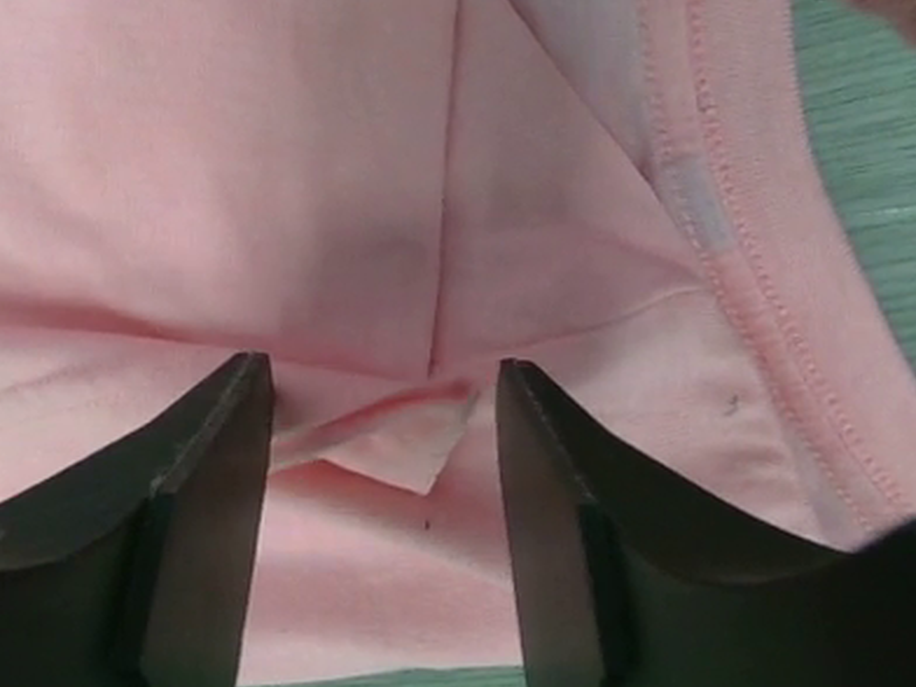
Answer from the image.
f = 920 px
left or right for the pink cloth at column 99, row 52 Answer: left
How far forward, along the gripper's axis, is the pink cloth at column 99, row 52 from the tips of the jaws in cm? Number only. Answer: 5
